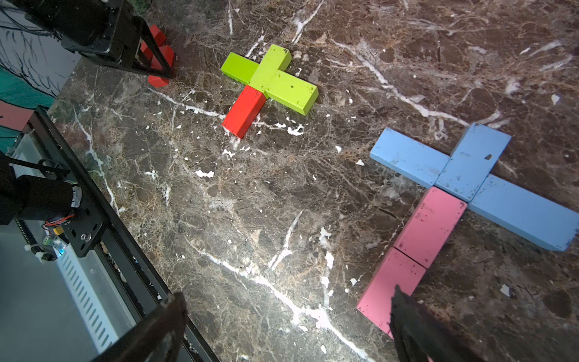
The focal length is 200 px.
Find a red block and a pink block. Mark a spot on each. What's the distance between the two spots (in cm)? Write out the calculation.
Red block: pixel (250, 102), depth ≈ 26.1 cm
Pink block: pixel (431, 224), depth ≈ 17.3 cm
Gap in the image plane ≈ 21.4 cm
Depth gap = 26.1 − 17.3 = 8.8 cm
Distance = √(gap in the image plane² + depth gap²) = √(21.4² + 8.8²) = 23.1 cm
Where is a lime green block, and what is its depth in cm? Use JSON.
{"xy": [296, 93], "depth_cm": 24.1}
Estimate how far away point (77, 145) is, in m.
0.40
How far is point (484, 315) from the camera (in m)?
0.16
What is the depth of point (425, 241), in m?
0.17
